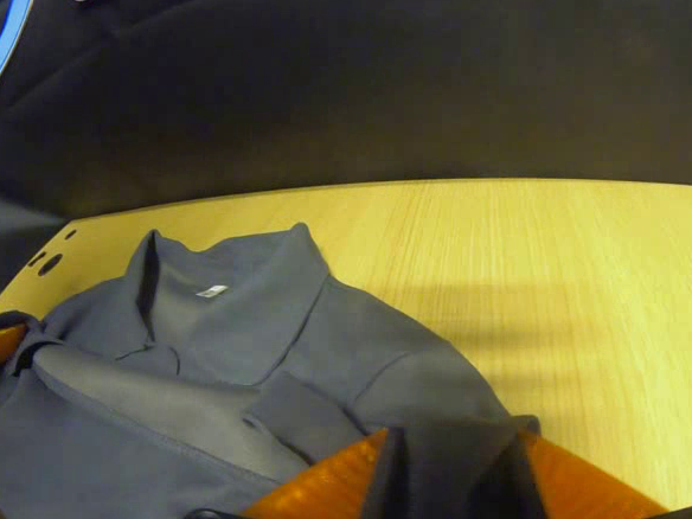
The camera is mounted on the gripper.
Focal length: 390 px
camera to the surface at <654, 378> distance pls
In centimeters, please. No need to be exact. roughly 12 centimeters
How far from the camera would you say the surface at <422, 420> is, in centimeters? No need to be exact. roughly 15 centimeters
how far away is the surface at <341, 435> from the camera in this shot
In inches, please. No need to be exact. roughly 6 inches
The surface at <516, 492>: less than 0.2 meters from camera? yes
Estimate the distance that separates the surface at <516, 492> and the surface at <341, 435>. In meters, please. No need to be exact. roughly 0.10 meters
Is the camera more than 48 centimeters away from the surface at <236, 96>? no
